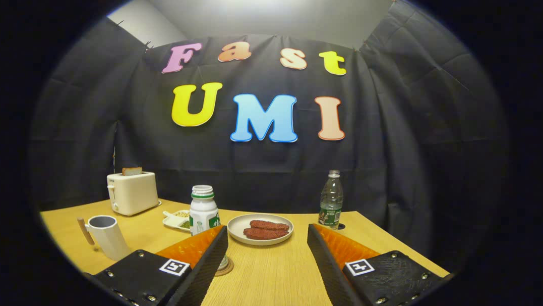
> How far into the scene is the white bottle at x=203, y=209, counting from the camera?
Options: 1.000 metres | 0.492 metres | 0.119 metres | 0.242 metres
0.242 metres
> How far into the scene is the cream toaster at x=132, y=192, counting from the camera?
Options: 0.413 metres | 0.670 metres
0.413 metres
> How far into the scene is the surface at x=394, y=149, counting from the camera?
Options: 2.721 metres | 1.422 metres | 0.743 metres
0.743 metres
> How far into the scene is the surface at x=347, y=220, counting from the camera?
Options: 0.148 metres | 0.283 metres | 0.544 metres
0.544 metres
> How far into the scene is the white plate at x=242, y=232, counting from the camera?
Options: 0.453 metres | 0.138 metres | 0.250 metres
0.453 metres
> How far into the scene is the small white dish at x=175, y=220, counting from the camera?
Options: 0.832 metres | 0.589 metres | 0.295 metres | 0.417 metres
0.417 metres
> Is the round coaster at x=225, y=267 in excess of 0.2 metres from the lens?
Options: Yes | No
Yes
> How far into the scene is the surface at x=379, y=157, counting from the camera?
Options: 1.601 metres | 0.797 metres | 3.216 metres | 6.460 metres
0.797 metres
